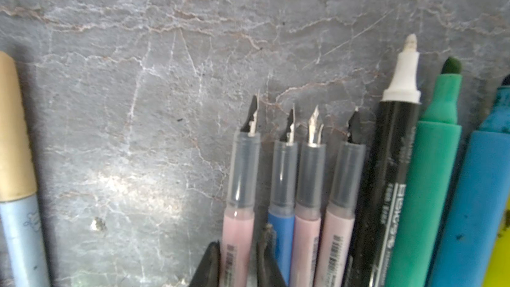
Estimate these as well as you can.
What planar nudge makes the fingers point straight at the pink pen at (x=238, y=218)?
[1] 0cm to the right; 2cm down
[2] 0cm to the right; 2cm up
2
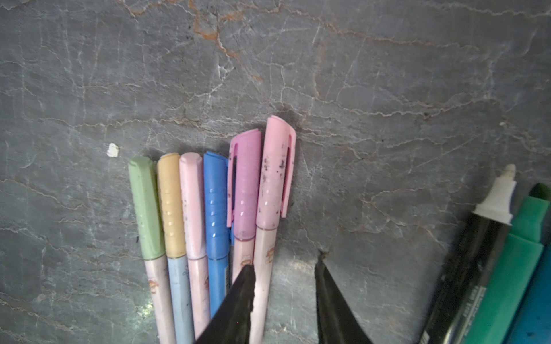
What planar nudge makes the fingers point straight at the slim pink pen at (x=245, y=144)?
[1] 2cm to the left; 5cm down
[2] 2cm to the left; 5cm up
2
